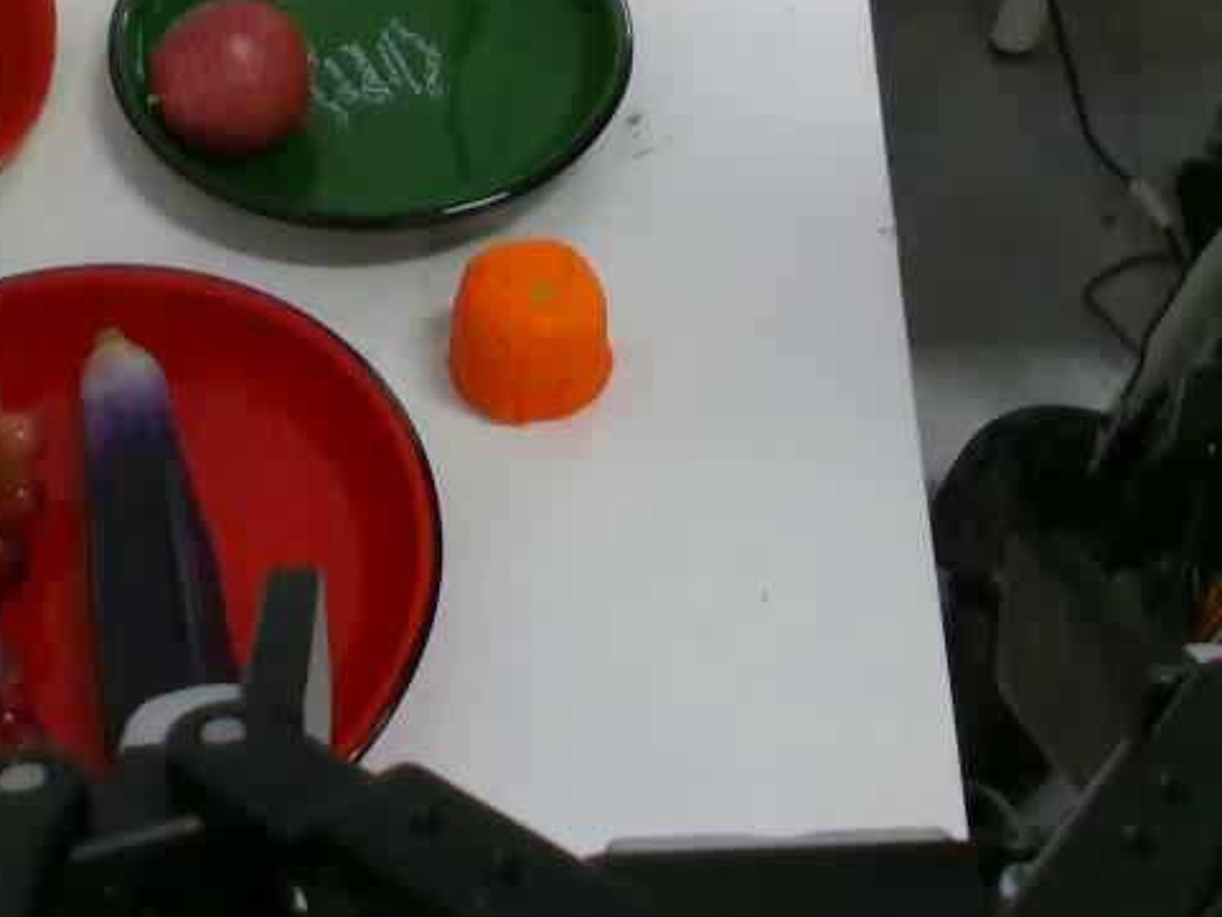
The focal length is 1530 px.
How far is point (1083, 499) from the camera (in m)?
1.015
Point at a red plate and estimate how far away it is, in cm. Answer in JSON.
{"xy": [303, 450], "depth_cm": 56.1}
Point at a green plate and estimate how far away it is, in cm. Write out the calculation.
Pixel: (463, 19)
Edge pixels: (110, 45), (631, 45)
Size in pixels = 631 - 110 = 521 px
True size: about 22.0 cm
Depth = focal length * true size / size in pixels = 1530 * 22.0 / 521 = 64.6 cm
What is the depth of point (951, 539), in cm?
105.0
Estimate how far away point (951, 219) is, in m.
1.382
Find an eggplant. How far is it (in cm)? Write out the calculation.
Pixel: (151, 560)
Edge pixels: (88, 546), (206, 529)
Size in pixels = sqrt((206 - 88)^2 + (546 - 529)^2) = 119 px
True size: about 3.8 cm
Depth = focal length * true size / size in pixels = 1530 * 3.8 / 119 = 48.9 cm
